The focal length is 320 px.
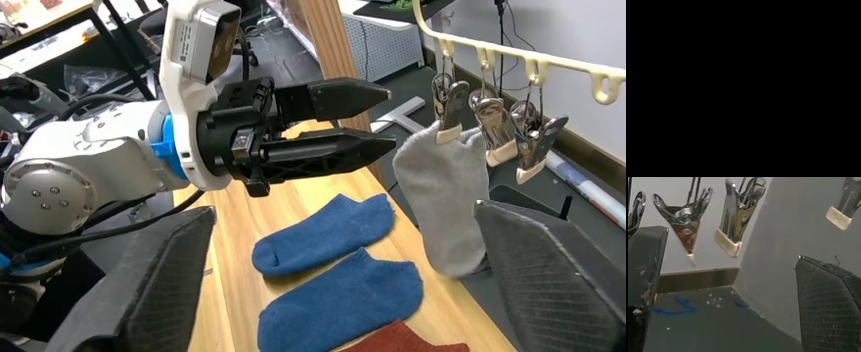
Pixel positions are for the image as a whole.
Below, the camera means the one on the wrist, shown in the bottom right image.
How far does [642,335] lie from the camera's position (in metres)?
0.07

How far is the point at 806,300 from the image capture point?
100 millimetres

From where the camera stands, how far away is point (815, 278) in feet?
0.32

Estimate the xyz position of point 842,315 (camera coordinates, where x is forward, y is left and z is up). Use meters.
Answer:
(0.080, -0.023, -0.012)

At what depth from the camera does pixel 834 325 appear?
83 mm

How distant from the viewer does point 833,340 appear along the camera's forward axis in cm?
8.2

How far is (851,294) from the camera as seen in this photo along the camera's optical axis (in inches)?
3.20

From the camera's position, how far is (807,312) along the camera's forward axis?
97mm

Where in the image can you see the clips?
(685, 217)

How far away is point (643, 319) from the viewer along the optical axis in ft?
0.21
